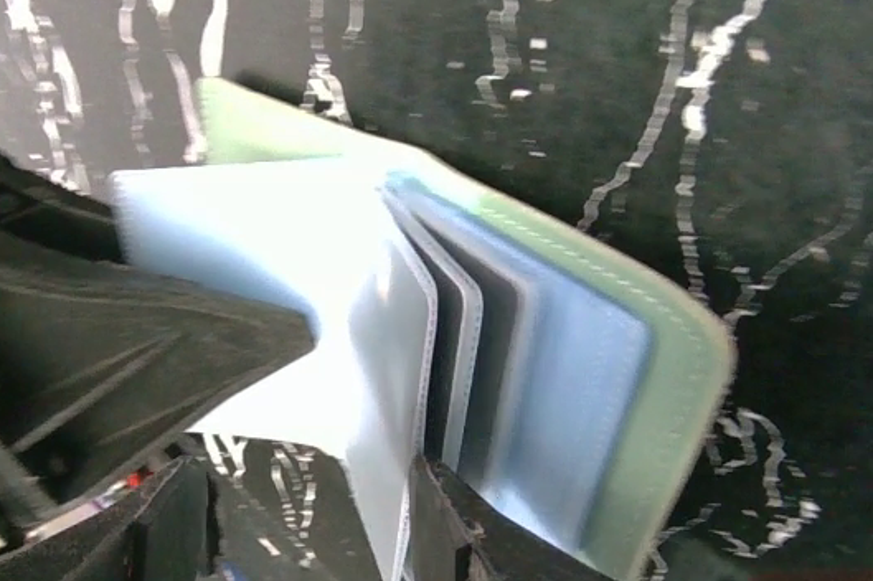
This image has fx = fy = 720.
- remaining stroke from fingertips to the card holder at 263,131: 93 millimetres.
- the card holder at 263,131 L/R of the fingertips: Left.
